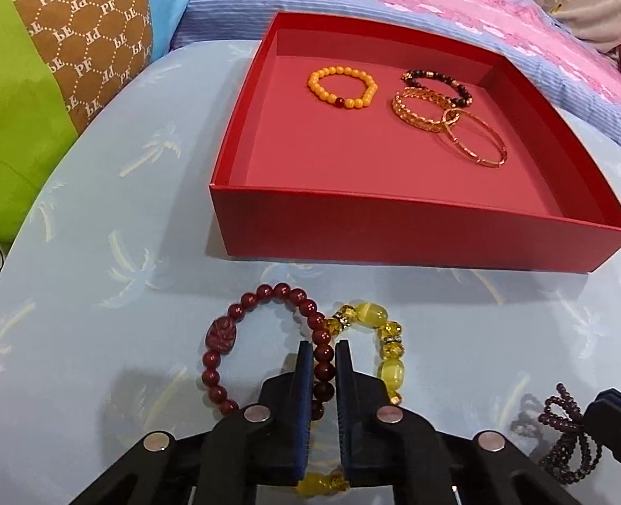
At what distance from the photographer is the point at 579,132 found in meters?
0.285

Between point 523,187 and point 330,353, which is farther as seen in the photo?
point 523,187

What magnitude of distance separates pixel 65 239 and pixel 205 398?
0.408ft

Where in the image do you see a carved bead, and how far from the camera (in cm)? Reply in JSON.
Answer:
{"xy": [222, 335], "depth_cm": 13.1}

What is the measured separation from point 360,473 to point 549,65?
539mm

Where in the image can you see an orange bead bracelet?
(343, 88)

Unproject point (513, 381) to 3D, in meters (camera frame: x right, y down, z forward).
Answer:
(0.099, 0.063, 0.130)

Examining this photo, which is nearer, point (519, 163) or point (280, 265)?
point (280, 265)

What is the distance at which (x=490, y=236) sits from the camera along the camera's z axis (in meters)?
0.136

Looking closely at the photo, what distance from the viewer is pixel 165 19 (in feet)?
0.910

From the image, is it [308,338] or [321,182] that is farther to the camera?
[321,182]

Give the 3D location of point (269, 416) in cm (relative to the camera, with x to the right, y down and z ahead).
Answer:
(-1.1, 4.1, 7.6)

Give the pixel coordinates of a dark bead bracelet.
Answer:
(438,85)

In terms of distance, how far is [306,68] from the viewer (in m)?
0.265

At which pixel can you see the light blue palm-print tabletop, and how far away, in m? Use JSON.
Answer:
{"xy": [591, 324], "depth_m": 0.148}

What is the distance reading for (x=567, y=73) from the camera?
339mm

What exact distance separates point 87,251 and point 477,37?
466mm

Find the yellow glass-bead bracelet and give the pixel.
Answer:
[377,345]

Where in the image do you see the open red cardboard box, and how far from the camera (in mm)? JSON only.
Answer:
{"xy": [409, 233], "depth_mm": 136}

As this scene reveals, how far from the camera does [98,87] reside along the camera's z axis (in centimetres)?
21.2

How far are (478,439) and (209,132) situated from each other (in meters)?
0.222

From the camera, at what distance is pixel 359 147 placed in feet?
0.681

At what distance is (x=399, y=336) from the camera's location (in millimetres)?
136
